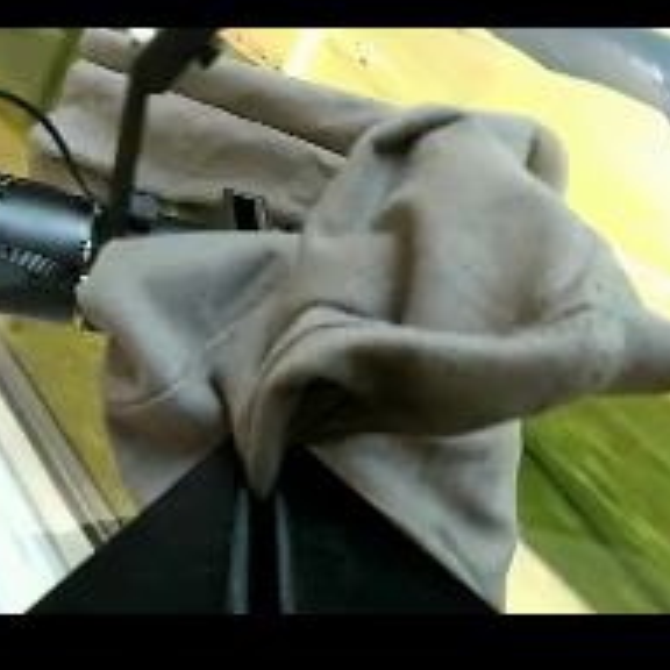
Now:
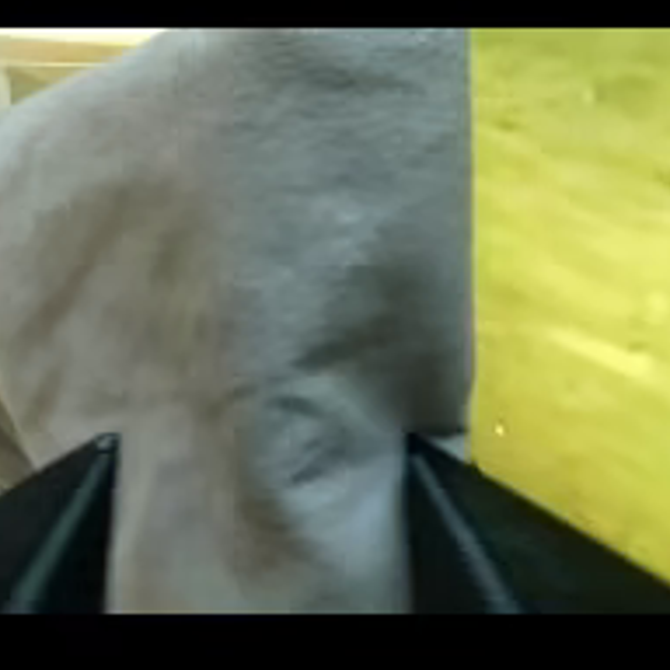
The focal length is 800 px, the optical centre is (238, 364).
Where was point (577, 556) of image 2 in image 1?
on the gripper
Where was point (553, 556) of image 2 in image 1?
on the gripper
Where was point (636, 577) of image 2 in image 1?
on the gripper
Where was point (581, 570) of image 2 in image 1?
on the gripper
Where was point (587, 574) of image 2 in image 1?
on the gripper
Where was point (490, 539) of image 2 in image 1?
on the gripper
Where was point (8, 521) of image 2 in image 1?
on the gripper
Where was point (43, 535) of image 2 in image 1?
on the gripper
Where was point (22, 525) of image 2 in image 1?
on the gripper
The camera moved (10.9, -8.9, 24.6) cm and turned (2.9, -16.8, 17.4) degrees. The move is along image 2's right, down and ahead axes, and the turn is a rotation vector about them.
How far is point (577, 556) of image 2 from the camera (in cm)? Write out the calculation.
Match in image 1: it moves with the camera, so can't triangulate
Estimated depth: about 10.8 cm
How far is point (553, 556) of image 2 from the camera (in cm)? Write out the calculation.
Match in image 1: it moves with the camera, so can't triangulate
Estimated depth: about 11.0 cm
